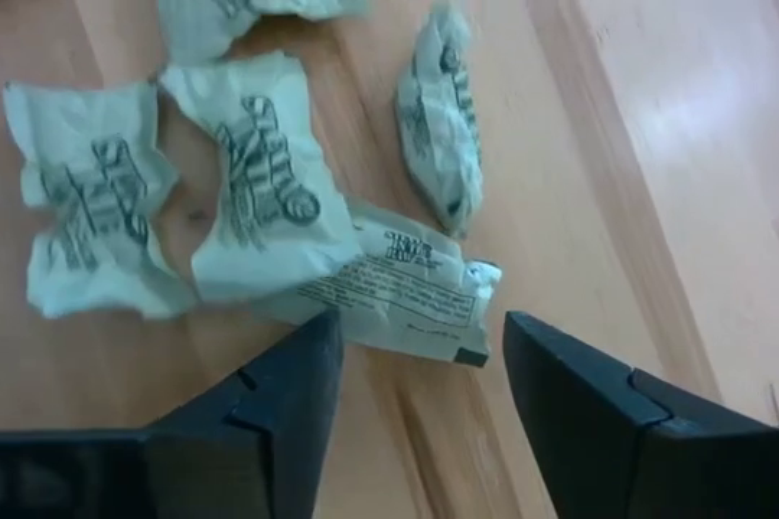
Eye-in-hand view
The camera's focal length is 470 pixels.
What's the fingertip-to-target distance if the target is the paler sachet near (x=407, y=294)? Close to 0.5 in.
